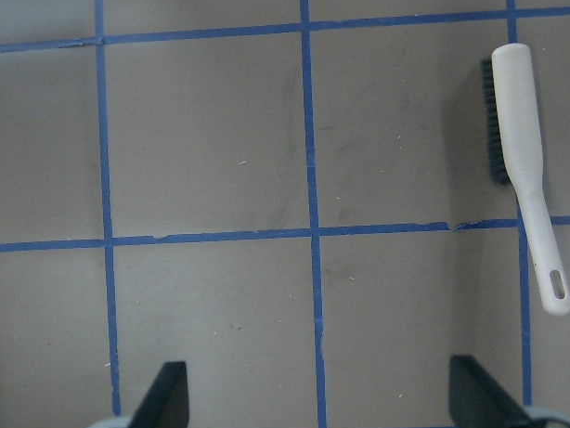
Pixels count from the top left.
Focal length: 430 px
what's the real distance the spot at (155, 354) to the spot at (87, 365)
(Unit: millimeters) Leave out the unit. 84
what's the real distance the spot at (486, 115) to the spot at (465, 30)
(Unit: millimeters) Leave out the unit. 99
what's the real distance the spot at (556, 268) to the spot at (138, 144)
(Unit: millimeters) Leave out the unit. 461
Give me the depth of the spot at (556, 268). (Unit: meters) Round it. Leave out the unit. 0.42
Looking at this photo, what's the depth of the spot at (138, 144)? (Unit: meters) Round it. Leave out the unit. 0.50
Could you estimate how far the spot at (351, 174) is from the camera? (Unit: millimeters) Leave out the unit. 496
